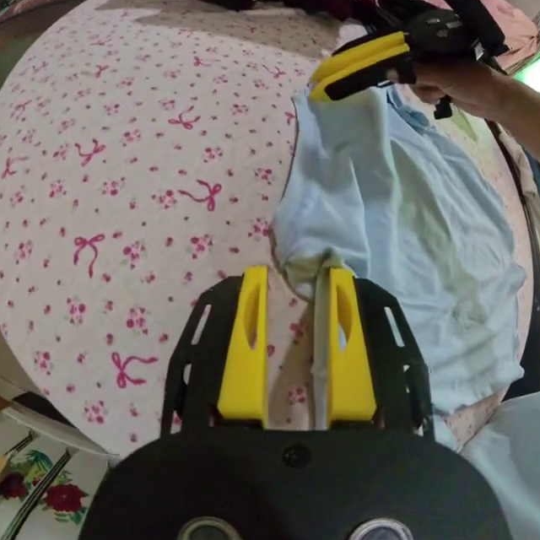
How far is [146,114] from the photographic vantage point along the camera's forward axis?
19.0cm

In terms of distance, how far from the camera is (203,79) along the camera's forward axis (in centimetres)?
21.7

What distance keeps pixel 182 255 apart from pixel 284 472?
0.16 meters

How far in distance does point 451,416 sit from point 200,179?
0.41 m

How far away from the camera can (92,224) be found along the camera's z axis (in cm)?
15.9

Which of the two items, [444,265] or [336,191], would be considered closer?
[336,191]

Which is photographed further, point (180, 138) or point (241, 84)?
point (241, 84)

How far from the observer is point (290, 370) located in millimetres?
181

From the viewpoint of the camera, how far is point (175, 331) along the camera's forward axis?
164 mm

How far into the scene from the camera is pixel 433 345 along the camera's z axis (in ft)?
0.76

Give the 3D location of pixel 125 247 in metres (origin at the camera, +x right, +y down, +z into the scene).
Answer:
(-0.111, -0.017, 0.165)

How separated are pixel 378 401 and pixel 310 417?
14.6 cm

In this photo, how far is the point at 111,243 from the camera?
0.531 ft

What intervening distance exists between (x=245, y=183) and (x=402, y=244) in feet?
0.61

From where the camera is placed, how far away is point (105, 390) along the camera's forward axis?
0.14m

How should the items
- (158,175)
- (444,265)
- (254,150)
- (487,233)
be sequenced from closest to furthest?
(158,175)
(254,150)
(444,265)
(487,233)

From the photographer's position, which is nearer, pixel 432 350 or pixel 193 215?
pixel 193 215

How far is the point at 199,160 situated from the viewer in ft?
0.64

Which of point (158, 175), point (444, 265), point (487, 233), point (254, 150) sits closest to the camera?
point (158, 175)

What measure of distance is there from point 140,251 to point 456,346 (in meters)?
0.37

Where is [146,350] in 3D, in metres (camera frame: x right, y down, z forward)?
(-0.090, 0.057, 0.155)

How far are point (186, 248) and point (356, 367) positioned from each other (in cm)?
15.1

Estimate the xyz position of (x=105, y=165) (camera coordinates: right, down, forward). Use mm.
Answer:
(-146, -89, 170)
